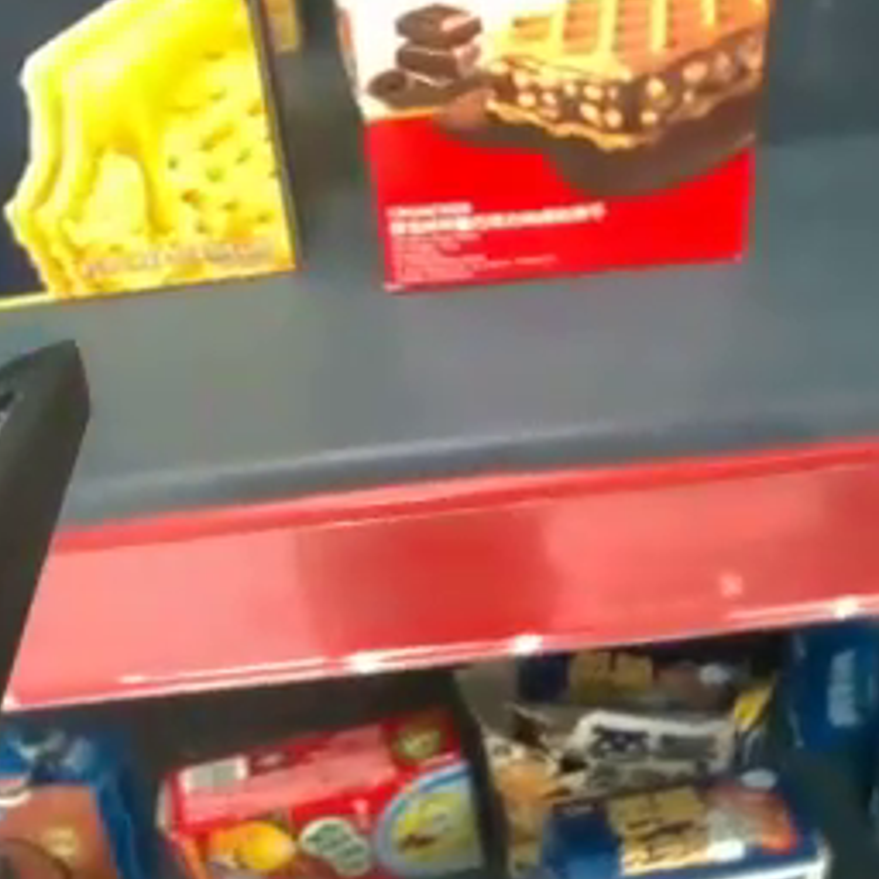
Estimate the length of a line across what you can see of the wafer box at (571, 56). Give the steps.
Physical size ≈ 9.6 cm
Edge pixels: (345, 56), (763, 56)
Size in pixels = 763 - 345 = 418 px
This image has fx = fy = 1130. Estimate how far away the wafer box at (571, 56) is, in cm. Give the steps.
Depth = focal length * physical size / size in pixels = 1130 * 9.6 / 418 = 26.0 cm
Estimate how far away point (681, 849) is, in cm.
44.7
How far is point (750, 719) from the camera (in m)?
0.503
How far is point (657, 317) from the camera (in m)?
0.277
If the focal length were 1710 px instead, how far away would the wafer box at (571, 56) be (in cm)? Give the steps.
Depth = focal length * physical size / size in pixels = 1710 * 9.6 / 418 = 39.3 cm
